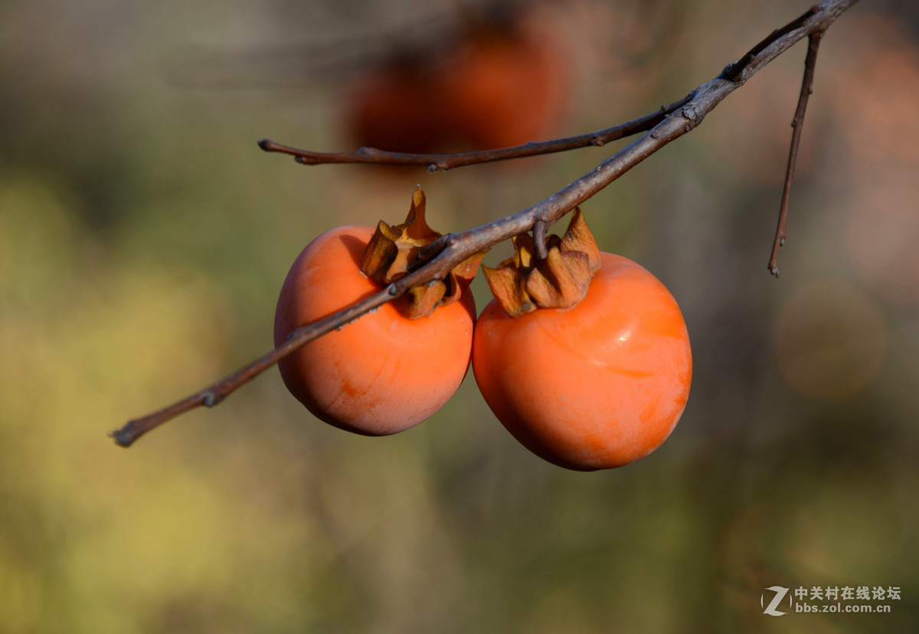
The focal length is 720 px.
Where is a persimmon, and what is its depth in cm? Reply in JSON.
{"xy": [584, 363], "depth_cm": 18.2}
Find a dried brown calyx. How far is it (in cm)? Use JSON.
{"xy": [401, 256], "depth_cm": 18.8}
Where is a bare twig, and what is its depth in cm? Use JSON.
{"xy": [475, 157], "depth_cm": 20.1}
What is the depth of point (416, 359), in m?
0.19
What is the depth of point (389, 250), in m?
0.19
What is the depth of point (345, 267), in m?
0.19
